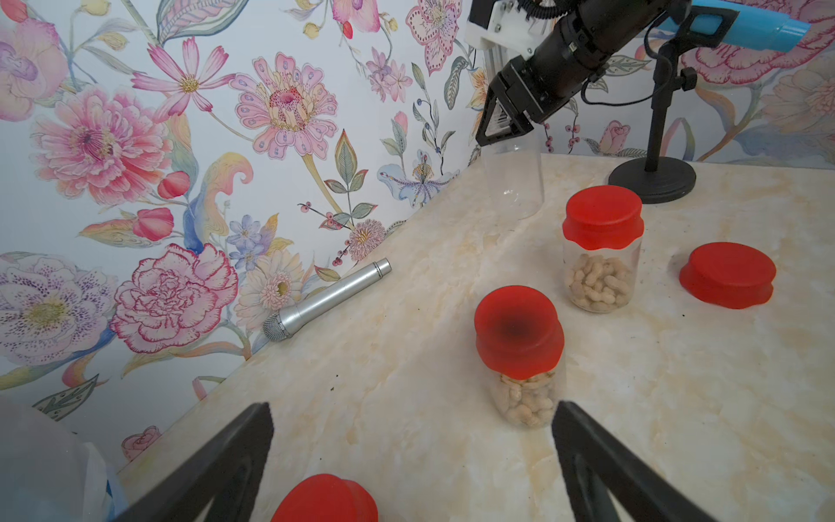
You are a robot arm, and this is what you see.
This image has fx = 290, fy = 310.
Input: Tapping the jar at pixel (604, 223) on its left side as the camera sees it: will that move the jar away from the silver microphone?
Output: yes
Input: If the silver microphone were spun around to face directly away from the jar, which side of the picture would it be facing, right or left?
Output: left
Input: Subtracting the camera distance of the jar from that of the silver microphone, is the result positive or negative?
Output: positive
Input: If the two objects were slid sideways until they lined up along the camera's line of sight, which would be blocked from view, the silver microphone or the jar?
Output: the silver microphone
